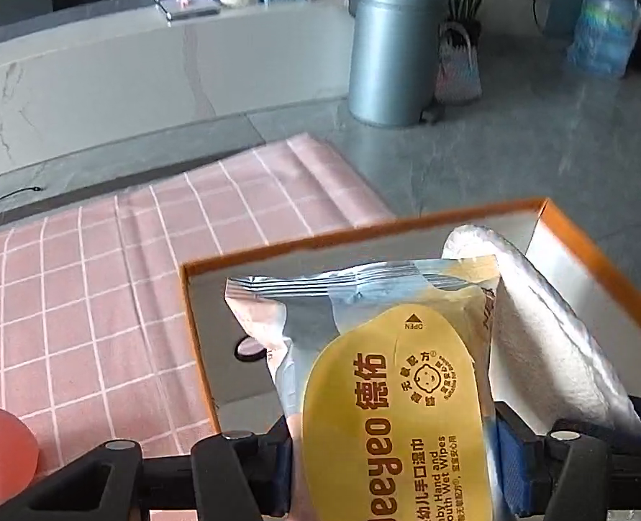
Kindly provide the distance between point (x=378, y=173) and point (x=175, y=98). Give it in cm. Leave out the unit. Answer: 58.2
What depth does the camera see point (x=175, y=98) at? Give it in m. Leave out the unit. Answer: 1.357
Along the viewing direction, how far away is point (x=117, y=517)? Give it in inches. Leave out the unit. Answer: 2.7
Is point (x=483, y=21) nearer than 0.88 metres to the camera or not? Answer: no
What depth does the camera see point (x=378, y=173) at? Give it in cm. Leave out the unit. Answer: 125.7
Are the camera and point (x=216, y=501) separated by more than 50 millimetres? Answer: yes
